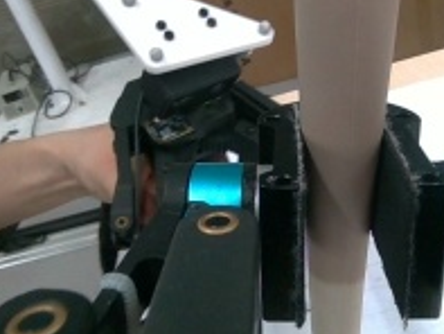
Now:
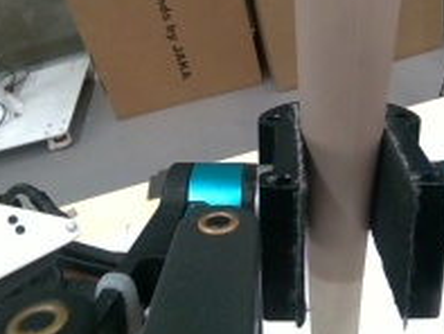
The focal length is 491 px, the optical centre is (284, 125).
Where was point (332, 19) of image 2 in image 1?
moved
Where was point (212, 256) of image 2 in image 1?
on the gripper
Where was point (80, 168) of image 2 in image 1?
hidden
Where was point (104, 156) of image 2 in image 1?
hidden
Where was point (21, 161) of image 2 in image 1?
hidden
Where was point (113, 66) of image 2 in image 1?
hidden
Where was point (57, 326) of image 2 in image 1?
on the gripper
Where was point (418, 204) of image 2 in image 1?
on the gripper
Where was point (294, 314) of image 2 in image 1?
on the gripper
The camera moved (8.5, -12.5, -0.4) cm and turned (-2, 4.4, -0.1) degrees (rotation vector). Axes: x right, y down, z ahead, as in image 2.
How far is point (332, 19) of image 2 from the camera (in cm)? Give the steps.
In image 1: it moved, so can't triangulate
Depth by eye ≈ 7.6 cm
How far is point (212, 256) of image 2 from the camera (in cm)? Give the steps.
In image 1: it moves with the camera, so can't triangulate
Depth by eye ≈ 6.3 cm
